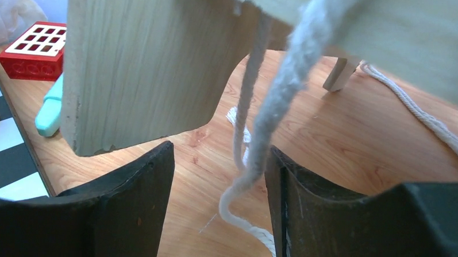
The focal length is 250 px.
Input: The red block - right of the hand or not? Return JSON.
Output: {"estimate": false}
